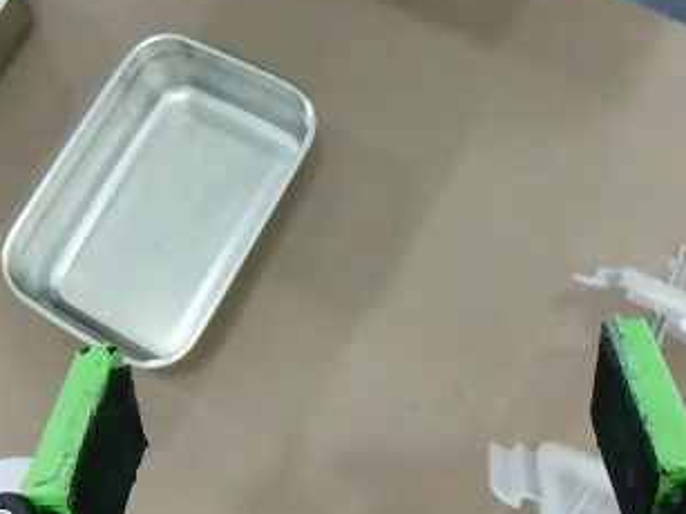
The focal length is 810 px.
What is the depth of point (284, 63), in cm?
53.9
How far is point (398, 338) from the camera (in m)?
0.47
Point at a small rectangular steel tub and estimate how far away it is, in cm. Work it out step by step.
Location: (135, 235)
Endpoints: (68, 143), (248, 247)
Apparent span = sqrt((248 - 68)**2 + (247 - 143)**2) = 208 px
Physical span ~ 12.6 cm
Depth = focal length * physical span / apparent span = 810 * 12.6 / 208 = 49.1 cm
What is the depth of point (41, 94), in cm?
53.2
